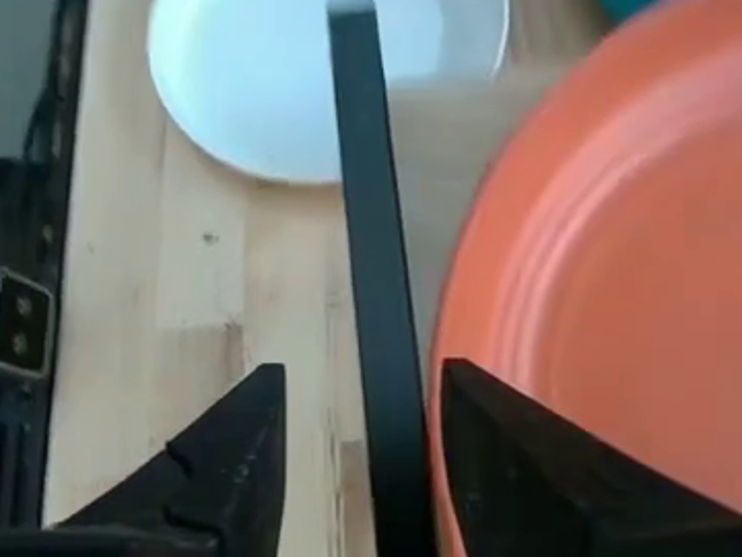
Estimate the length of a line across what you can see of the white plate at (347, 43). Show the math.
Physical size ≈ 19.1 cm
Edge pixels: (149, 43), (506, 43)
Size in the image = 506 - 149 = 357 px
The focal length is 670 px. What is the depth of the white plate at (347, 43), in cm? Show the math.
Depth = focal length · physical size / size in the image = 670 · 19.1 / 357 = 35.8 cm
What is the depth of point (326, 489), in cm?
29.2
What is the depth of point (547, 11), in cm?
35.5
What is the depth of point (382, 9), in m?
0.37
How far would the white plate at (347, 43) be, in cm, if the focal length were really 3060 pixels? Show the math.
Depth = focal length · physical size / size in the image = 3060 · 19.1 / 357 = 163.7 cm
